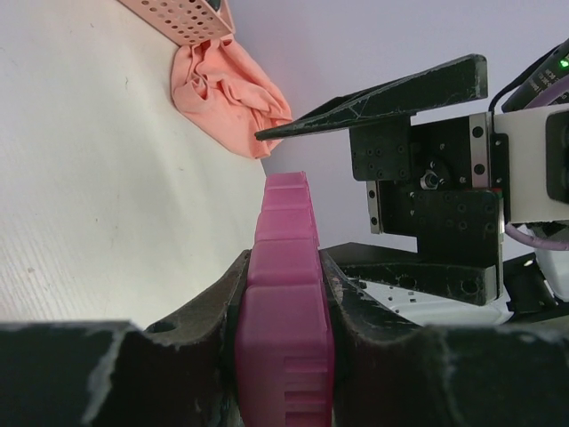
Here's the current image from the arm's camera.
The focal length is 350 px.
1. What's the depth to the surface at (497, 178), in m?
The camera is 0.187 meters from the surface at (497, 178).
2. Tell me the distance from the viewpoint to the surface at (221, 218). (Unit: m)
0.494 meters or so.
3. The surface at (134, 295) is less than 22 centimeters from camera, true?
no
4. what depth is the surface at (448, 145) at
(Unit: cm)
Close to 20.5 centimeters.
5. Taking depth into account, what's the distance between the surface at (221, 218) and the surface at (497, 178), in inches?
My estimate is 14.7 inches.
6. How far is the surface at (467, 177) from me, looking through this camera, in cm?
Maybe 19.9 centimeters.
